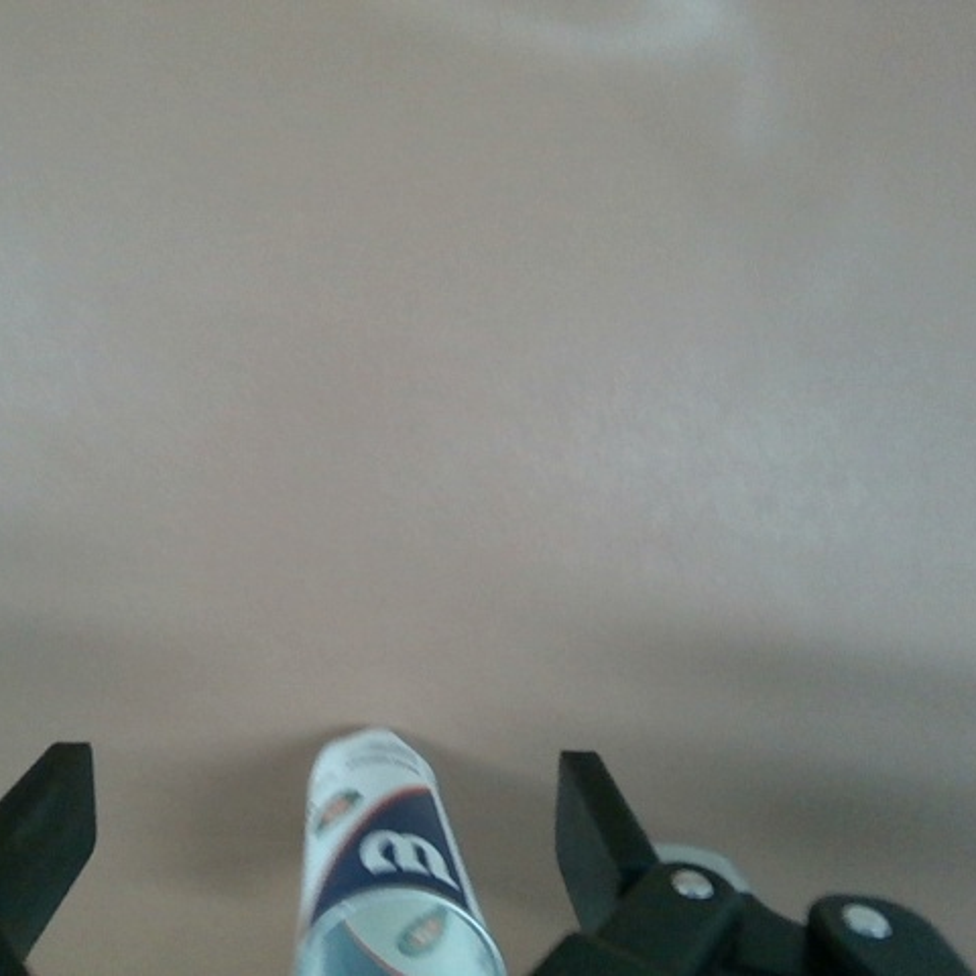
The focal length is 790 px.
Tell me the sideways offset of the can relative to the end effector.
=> 1.5 centimeters to the right.
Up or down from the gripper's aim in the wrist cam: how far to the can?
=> 9.4 centimeters down.
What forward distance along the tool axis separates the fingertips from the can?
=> Approx. 10.8 centimeters.
